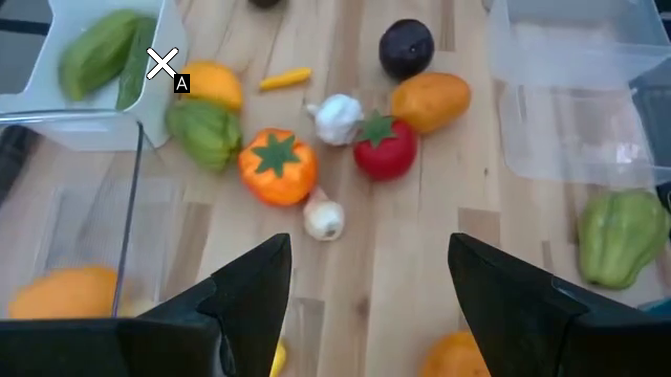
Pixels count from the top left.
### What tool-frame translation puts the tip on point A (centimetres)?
left: 20.4, up: 6.3 and forward: 29.9

